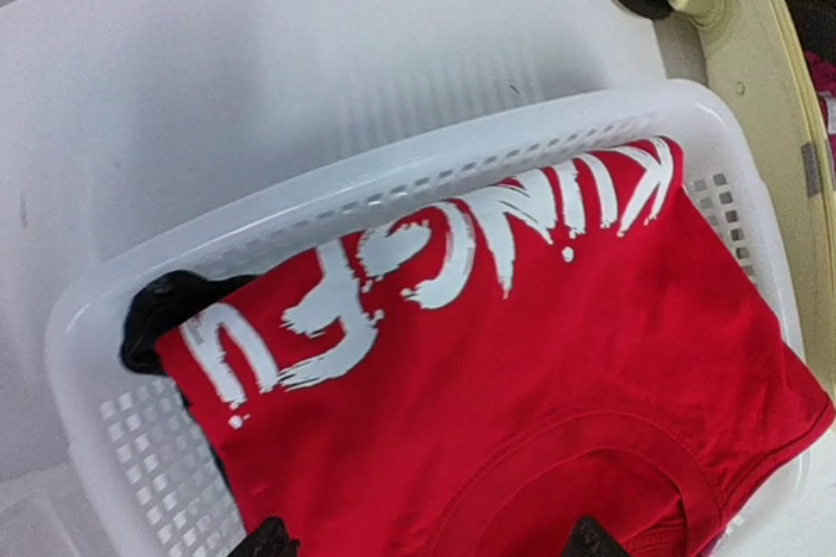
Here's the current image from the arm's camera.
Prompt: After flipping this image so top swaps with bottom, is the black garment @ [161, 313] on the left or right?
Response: left

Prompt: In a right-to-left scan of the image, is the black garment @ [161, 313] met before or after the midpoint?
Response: after

